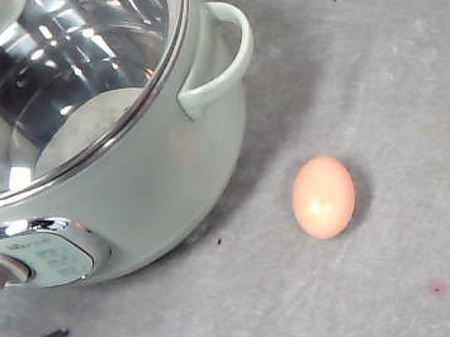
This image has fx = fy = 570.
For the shortest reach from an image edge to the pot at column 135, row 172, should the arm enter from the left or right edge?
=> left
Sliding the pot at column 135, row 172 straight sideways out of the frame, which way is the shorter trip, right or left?
=> left
To get the egg at column 325, row 198 more centred, should the arm rotate the camera a bit left?
=> no
